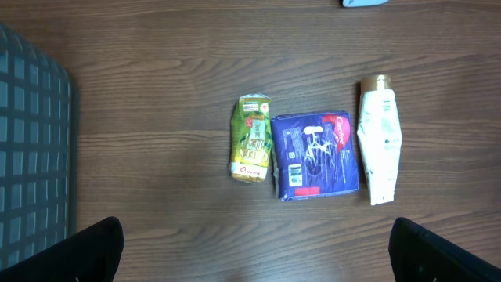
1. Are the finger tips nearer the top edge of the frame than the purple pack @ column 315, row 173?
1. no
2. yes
1
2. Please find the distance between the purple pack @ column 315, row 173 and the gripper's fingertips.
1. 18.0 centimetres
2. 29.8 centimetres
2
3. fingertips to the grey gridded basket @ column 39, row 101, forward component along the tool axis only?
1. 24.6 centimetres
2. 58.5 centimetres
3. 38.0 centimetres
1
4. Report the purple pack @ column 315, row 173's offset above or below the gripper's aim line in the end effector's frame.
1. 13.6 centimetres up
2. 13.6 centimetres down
2
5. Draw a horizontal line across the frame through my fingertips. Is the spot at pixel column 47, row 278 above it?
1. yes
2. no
2
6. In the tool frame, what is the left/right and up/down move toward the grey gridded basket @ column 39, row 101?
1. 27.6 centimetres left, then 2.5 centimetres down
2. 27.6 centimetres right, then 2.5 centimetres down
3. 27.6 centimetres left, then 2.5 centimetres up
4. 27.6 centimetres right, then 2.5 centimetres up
1
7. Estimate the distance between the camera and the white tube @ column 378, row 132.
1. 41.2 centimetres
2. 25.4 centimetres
1
